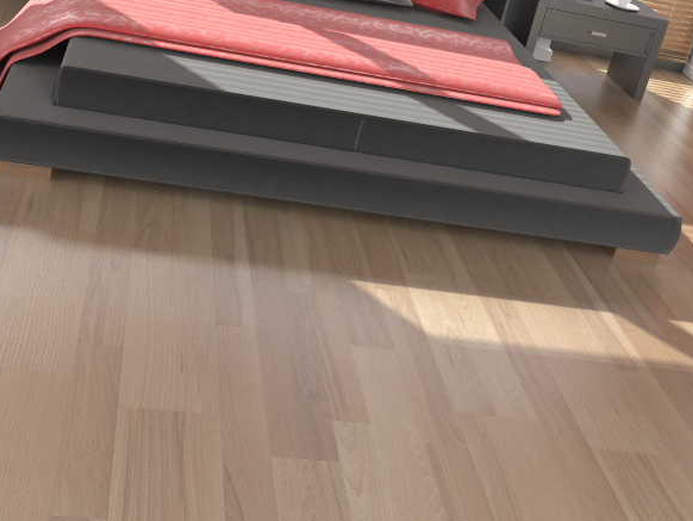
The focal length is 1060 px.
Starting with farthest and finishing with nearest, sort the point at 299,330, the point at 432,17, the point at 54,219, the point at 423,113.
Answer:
the point at 432,17 → the point at 423,113 → the point at 54,219 → the point at 299,330

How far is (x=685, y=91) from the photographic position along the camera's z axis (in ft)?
19.1

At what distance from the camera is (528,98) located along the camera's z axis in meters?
3.72

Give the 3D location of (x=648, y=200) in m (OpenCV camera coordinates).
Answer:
(1.01, -0.20, 3.52)

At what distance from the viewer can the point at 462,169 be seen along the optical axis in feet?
11.1

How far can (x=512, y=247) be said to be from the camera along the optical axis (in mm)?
3403

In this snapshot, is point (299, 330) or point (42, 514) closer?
point (42, 514)

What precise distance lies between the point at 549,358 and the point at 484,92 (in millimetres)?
1209

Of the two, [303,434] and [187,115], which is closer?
[303,434]

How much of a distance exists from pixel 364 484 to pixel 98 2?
2.10 meters

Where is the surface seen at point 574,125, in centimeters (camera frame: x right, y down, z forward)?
(80, -47, 367)

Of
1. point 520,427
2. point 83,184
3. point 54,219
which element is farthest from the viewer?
point 83,184

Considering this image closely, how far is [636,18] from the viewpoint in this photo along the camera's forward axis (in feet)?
17.1

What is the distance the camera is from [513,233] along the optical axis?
11.1 feet

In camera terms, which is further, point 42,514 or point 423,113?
point 423,113

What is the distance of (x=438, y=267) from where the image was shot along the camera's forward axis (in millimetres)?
3152

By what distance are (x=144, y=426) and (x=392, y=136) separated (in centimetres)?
146

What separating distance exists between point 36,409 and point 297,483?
1.81ft

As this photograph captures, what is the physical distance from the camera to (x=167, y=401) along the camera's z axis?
228 centimetres

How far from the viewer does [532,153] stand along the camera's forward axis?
3.42 metres

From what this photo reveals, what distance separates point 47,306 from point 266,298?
22.0 inches

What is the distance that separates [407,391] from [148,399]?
0.62m

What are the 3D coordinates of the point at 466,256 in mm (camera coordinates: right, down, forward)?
(371, -11, 3260)
